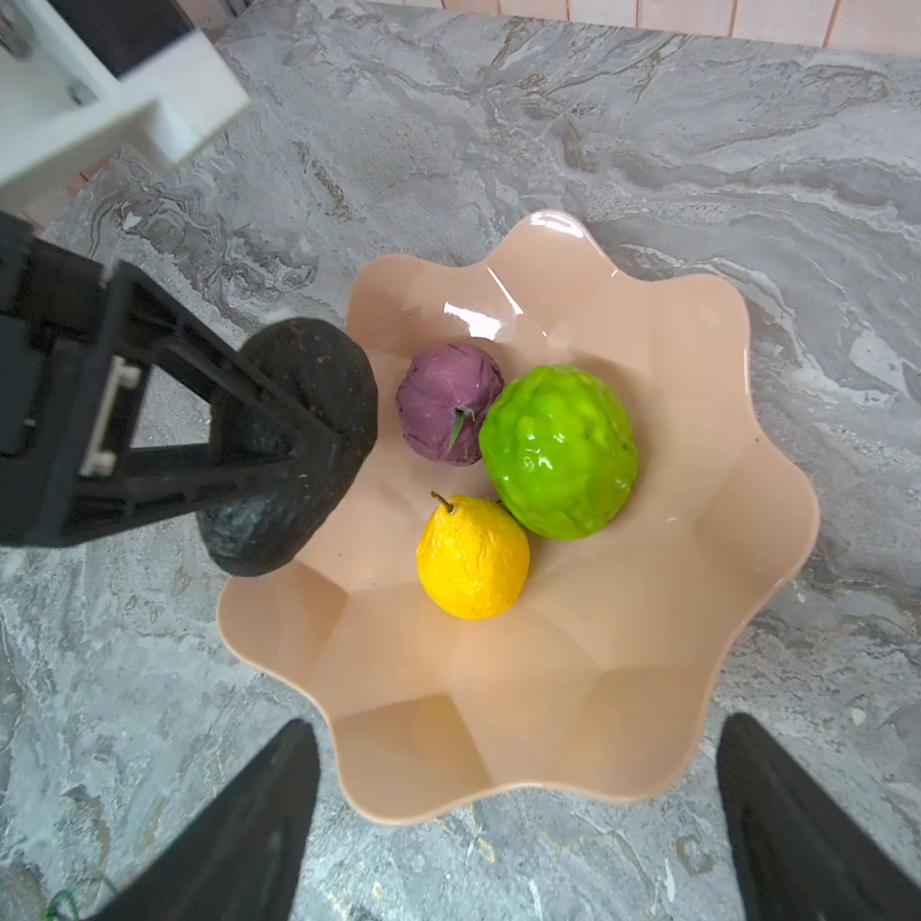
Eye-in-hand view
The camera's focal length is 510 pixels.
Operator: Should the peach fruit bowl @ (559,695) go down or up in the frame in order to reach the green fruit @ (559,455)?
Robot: up
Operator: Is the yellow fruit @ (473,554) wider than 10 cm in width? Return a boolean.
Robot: False
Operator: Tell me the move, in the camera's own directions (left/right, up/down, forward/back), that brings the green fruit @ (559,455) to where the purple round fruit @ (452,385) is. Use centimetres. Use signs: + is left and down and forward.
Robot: (+4.7, -3.0, +3.9)
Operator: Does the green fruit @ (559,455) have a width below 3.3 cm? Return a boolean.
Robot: False
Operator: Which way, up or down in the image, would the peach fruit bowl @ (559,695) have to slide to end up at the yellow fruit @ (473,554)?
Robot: up
